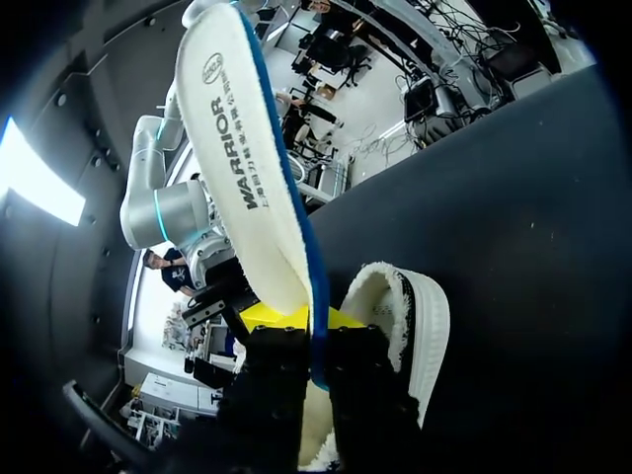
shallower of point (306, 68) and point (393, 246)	Point (393, 246)
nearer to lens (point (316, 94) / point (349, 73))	Point (349, 73)
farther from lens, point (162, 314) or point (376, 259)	Point (162, 314)
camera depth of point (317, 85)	3.64 m
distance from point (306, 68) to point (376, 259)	5.75 m
